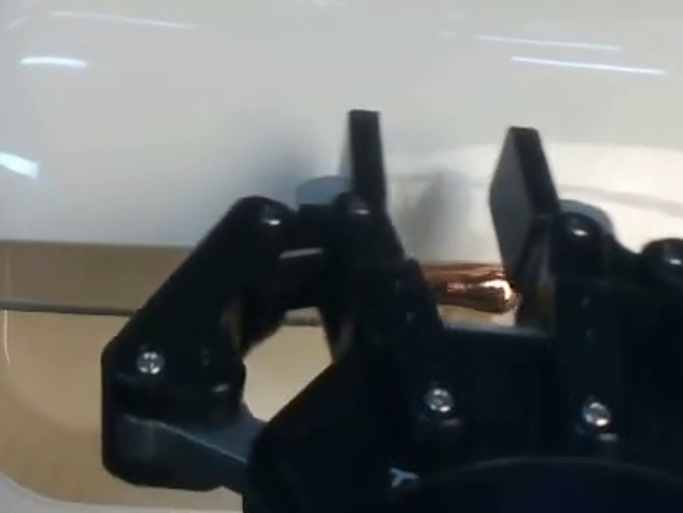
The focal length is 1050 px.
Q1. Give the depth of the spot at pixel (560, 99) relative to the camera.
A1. About 297 millimeters.

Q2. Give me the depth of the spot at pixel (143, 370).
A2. About 153 millimeters.

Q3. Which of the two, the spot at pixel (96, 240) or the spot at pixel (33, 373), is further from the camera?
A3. The spot at pixel (33, 373).

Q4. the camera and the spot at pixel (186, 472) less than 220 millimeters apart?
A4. Yes.

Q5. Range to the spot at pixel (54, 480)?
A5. About 415 millimeters.

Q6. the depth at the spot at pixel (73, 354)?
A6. About 526 millimeters.

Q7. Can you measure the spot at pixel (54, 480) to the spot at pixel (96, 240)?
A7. About 183 millimeters.

